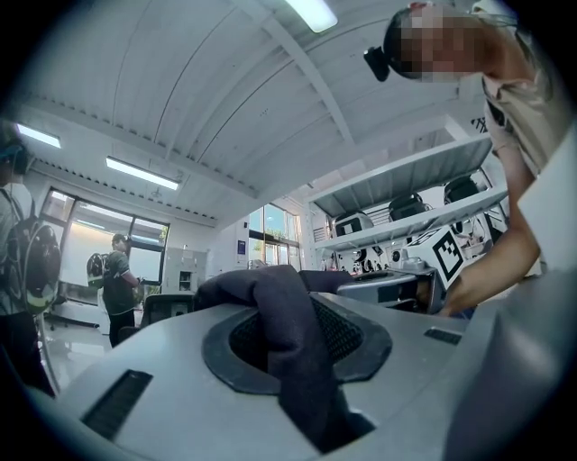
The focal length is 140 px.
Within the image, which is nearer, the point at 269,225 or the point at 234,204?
the point at 234,204

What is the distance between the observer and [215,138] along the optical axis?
1.491 metres

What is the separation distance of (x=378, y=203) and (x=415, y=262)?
1.504m

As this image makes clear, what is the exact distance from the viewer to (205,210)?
3243mm

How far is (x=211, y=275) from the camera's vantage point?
3010mm

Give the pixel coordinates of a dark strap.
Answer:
[289, 334]

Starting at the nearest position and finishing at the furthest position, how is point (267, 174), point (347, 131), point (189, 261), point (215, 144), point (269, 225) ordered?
1. point (347, 131)
2. point (215, 144)
3. point (267, 174)
4. point (189, 261)
5. point (269, 225)

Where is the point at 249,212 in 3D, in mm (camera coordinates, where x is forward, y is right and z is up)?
(2962, -952, 361)

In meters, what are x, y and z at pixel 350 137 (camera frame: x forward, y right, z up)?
(1.451, 0.737, 1.149)

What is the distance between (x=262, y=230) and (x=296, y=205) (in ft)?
8.894

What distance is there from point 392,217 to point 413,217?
326 millimetres

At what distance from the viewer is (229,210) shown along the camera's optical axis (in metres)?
3.360

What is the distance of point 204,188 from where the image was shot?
2.452m

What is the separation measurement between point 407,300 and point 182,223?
426.1 centimetres

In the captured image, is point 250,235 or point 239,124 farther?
point 250,235

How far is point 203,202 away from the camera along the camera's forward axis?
113.89 inches

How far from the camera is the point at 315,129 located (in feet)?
5.059

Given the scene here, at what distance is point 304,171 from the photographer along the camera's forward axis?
211.1 cm
